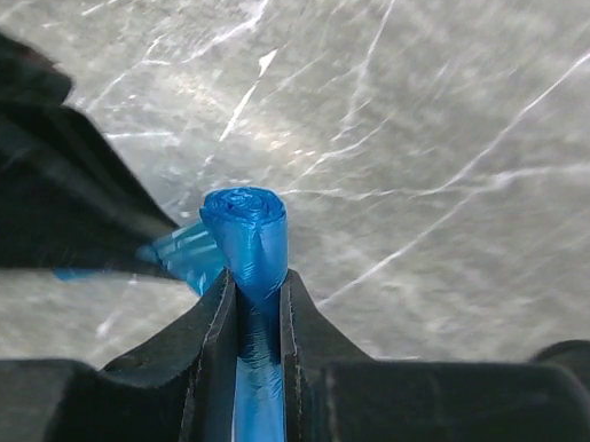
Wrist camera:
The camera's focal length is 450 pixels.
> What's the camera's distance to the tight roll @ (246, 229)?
119 mm
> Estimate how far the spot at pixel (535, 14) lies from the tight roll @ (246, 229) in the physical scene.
389 mm
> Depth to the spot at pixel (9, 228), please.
114 mm
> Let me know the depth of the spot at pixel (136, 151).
432 mm
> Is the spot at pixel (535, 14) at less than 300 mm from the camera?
no
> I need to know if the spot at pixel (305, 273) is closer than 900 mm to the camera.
yes
